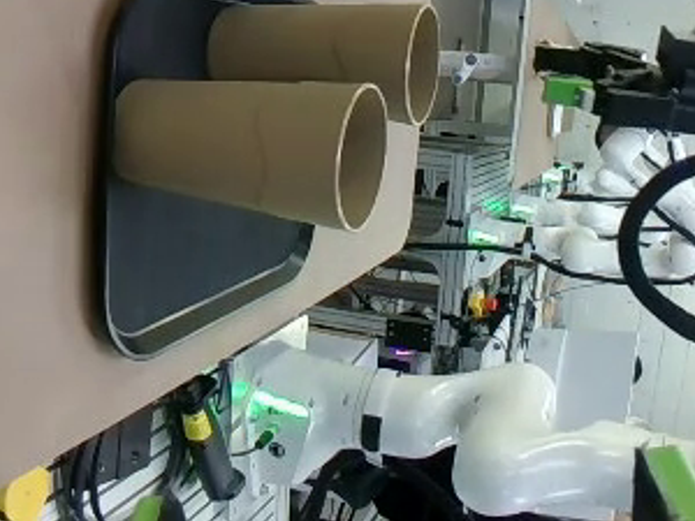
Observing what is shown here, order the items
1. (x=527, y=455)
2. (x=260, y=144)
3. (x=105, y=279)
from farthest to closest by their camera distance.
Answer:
(x=527, y=455)
(x=105, y=279)
(x=260, y=144)

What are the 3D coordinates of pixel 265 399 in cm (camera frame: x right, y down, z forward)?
(-10.6, 17.8, 106.6)

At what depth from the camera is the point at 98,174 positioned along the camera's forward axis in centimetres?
51.2

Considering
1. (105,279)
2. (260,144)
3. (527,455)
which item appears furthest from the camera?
(527,455)

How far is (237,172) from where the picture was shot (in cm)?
46.4

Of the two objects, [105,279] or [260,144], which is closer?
[260,144]

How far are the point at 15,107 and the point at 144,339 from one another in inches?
8.63

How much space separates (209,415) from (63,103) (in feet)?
1.717

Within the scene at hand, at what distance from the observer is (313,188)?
449 mm

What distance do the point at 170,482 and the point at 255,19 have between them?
0.576 m

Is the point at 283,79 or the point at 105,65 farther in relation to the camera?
the point at 283,79

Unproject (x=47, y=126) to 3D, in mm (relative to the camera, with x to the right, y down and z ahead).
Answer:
(-172, -73, 455)

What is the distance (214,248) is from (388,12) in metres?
0.264

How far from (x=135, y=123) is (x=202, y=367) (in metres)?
0.277

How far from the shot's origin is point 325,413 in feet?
3.434

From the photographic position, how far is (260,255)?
2.642 feet

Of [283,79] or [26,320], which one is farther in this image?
[283,79]

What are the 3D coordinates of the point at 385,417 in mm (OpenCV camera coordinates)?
(47, 202, 1065)

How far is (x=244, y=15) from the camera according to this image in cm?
57.5

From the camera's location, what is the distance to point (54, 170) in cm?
47.1

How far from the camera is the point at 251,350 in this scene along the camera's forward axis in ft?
3.663

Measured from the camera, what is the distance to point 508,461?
3.198 feet

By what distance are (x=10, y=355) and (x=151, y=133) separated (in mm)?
154
